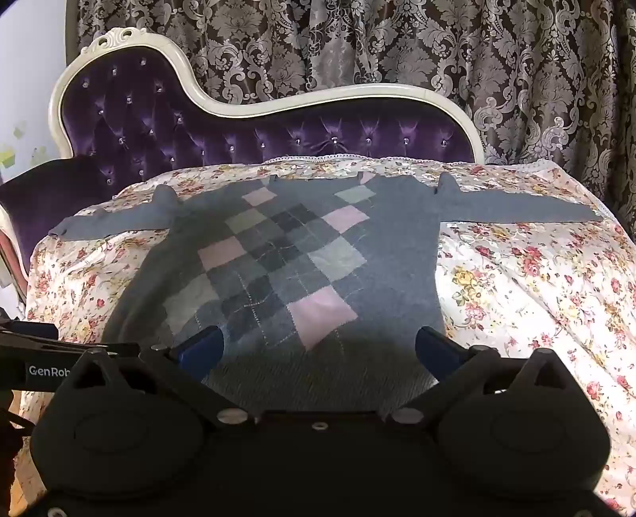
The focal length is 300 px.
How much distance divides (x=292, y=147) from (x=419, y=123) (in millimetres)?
322

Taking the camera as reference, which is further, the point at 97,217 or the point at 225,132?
the point at 225,132

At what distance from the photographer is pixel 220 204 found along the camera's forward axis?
468 mm

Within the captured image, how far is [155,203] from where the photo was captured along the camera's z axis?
475mm

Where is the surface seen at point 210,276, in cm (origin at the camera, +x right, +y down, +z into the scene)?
(-11.3, 1.6, 28.6)

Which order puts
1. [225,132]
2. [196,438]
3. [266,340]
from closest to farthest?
[196,438] < [266,340] < [225,132]

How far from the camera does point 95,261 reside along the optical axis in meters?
0.376

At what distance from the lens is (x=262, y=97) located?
0.722 meters

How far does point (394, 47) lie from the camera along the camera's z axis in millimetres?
588

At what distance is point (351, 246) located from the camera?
1.104ft

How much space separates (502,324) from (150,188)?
77.6 cm

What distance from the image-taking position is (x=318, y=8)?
1.675ft

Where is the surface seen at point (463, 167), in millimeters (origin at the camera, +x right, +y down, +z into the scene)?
(320, -211, 595)

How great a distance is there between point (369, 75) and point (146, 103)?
61.1 centimetres

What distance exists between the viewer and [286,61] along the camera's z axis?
0.629m

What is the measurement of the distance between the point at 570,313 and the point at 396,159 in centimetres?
48.0

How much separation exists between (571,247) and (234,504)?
0.468m

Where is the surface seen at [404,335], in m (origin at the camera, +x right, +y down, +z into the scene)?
(0.066, 0.060, 0.226)

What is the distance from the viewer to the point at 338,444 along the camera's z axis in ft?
0.162

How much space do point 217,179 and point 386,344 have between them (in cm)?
53.5

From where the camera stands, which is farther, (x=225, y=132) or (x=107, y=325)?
(x=225, y=132)

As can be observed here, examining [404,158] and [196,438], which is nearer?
[196,438]

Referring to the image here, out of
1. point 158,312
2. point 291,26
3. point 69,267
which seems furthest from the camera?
point 291,26
